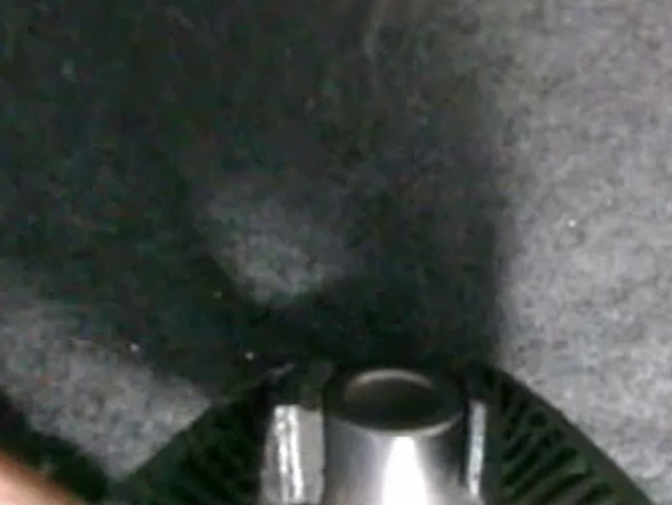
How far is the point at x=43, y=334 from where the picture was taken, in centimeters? 15.1 centimeters.
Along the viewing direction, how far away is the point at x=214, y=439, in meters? 0.110 meters.
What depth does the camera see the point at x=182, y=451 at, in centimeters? 10.8 centimeters.
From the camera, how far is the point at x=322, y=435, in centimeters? 12.1 centimeters.
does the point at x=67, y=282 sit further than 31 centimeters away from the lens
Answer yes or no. No.
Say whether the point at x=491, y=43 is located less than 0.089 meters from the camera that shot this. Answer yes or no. No.
